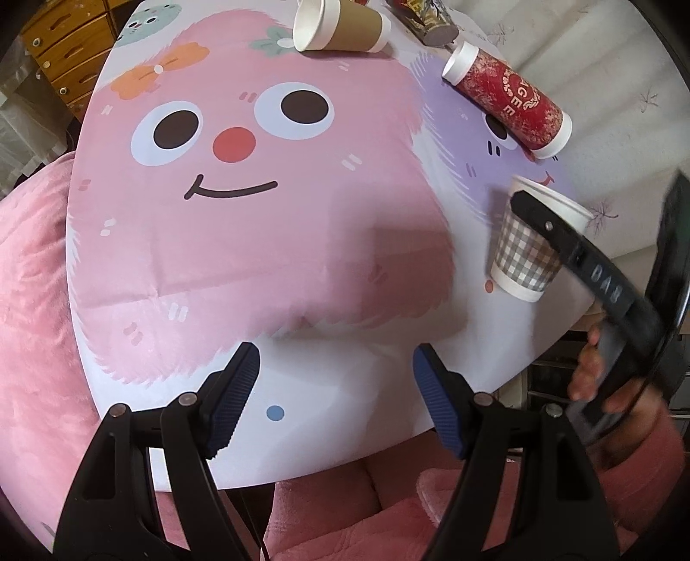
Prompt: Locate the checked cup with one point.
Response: (524, 254)

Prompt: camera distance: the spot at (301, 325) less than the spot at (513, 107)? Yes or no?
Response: Yes

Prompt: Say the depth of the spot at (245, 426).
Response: ~161 mm

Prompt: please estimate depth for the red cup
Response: ~209 mm

